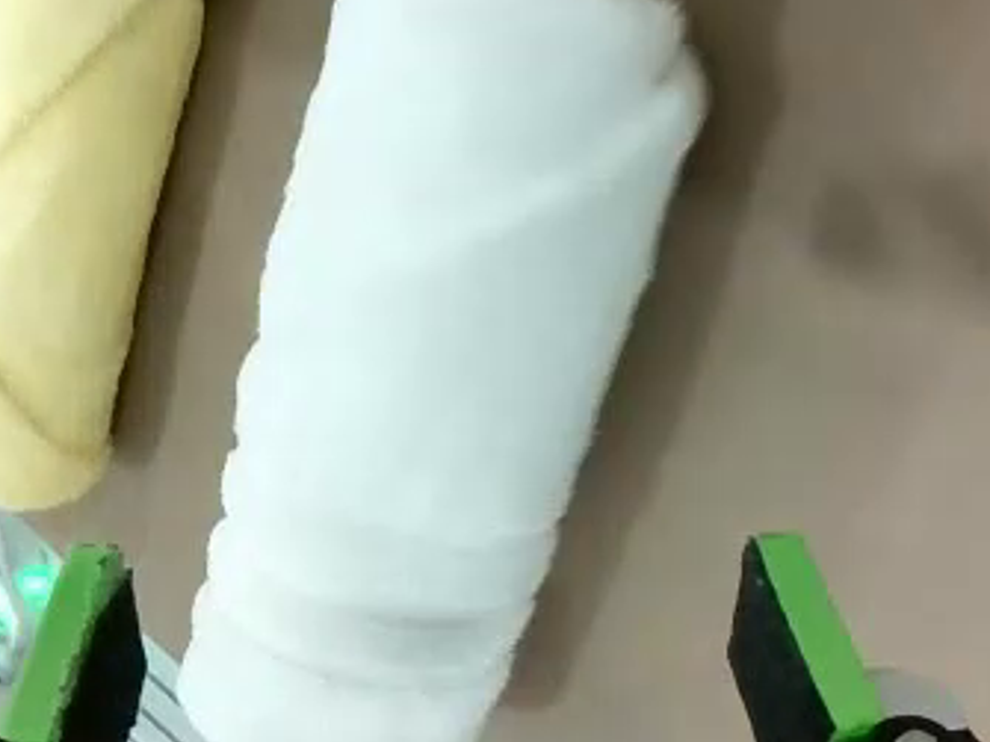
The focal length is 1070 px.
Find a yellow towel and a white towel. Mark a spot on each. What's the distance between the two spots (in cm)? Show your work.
Yellow towel: pixel (60, 252), depth: about 32.6 cm
White towel: pixel (453, 373), depth: about 22.2 cm
Offset across the image: about 12.9 cm
Depth offset = 32.6 - 22.2 = 10.4 cm
Straight-line distance = sqrt(offset across the image^2 + depth offset^2) = sqrt(12.9^2 + 10.4^2) = 16.6 cm
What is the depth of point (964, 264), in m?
0.217
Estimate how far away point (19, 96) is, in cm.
31.1
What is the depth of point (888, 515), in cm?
22.9
